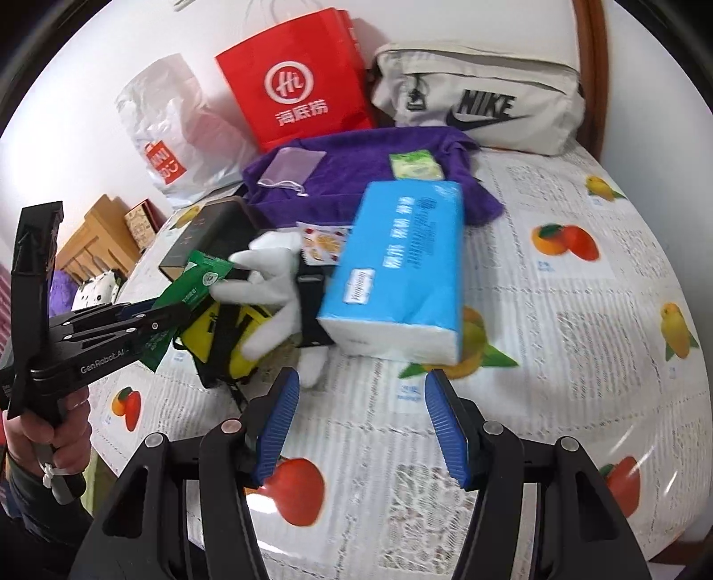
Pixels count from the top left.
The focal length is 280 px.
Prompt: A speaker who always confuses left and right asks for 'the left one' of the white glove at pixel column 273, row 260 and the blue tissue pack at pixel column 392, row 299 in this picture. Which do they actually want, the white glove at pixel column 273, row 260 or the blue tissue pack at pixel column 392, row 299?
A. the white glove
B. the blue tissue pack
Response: B.

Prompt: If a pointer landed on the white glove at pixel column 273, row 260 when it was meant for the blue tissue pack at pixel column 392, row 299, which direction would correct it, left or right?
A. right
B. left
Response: A.

